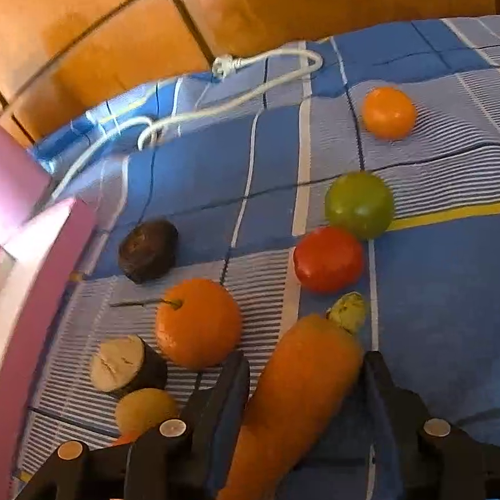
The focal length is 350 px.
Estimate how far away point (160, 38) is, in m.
0.362
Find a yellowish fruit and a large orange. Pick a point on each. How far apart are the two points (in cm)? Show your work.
Yellowish fruit: at (140, 411), depth: about 12.3 cm
Large orange: at (198, 318), depth: about 13.7 cm
Difference across the image: about 4.4 cm
Depth difference = 13.7 - 12.3 = 1.4 cm
Straight-line distance = sqrt(difference across the image^2 + depth difference^2) = sqrt(4.4^2 + 1.4^2) = 4.6 cm
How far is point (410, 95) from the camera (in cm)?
23.1
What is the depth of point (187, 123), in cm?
29.3
